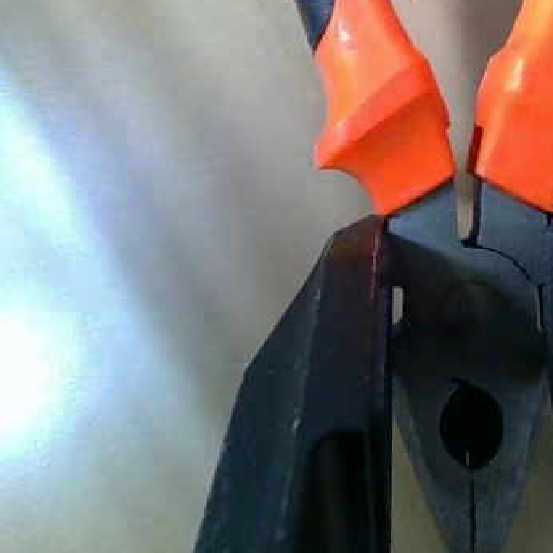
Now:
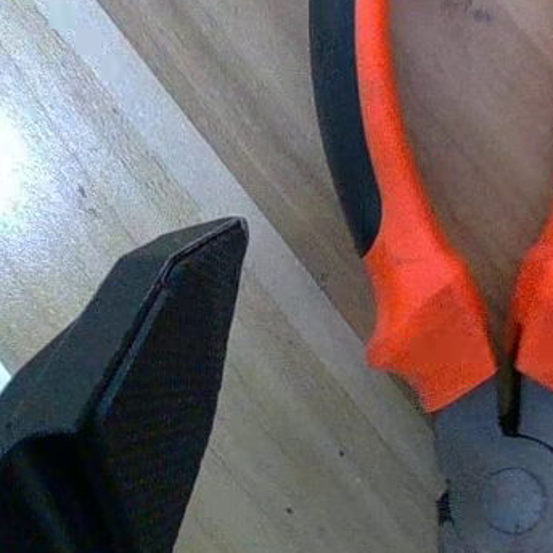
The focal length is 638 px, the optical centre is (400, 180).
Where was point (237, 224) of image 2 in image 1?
on the gripper
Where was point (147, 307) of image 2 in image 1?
on the gripper
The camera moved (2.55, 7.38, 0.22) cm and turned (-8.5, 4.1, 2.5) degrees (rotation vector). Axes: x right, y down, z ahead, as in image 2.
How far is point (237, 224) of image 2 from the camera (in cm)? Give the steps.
Match in image 1: it moves with the camera, so can't triangulate
Estimated depth ~ 9.5 cm
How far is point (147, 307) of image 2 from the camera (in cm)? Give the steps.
Match in image 1: it moves with the camera, so can't triangulate
Estimated depth ~ 6.9 cm
